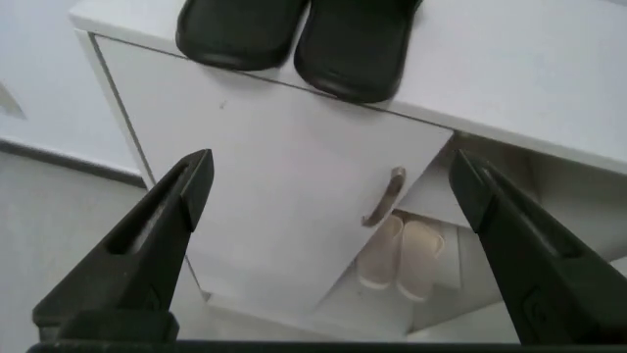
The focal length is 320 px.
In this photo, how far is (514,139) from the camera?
0.790 feet

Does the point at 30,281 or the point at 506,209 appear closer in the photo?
the point at 506,209

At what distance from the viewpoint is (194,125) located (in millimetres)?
293

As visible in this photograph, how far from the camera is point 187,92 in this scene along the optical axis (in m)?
0.261

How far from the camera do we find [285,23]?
0.754 ft

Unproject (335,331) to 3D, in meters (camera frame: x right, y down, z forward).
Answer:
(0.051, 0.337, 0.692)

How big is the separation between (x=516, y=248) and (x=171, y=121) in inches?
11.26

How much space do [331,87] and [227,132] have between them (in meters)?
0.120

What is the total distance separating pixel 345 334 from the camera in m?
0.687

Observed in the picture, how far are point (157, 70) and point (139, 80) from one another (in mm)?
25

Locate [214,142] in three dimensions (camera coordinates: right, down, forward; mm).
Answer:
(-94, -32, 308)

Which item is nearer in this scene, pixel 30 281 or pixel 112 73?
pixel 112 73

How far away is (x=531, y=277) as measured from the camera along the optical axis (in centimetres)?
8.3

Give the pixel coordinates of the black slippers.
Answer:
(293, 28)

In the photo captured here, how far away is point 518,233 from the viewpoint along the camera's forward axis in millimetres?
88

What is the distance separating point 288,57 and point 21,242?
3.216 ft

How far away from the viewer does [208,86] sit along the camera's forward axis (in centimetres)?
25.2

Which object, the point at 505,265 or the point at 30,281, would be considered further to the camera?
the point at 30,281
